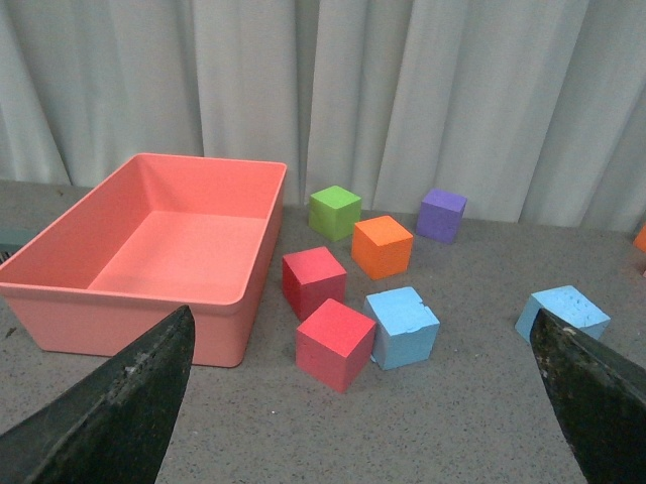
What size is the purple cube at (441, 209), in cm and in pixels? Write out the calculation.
Actual size ≈ 7.9 cm
Edges: (433, 238), (447, 192)
Size in the image = sqrt((447 - 433)^2 + (238 - 192)^2) = 48 px
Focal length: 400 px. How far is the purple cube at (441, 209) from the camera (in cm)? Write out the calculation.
Distance from the camera = focal length * actual size / size in the image = 400 * 7.9 / 48 = 65.8 cm
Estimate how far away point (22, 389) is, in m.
0.39
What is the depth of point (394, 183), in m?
0.69
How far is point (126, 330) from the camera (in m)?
0.39
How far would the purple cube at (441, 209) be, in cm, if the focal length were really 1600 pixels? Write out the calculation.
Distance from the camera = focal length * actual size / size in the image = 1600 * 7.9 / 48 = 263.3 cm
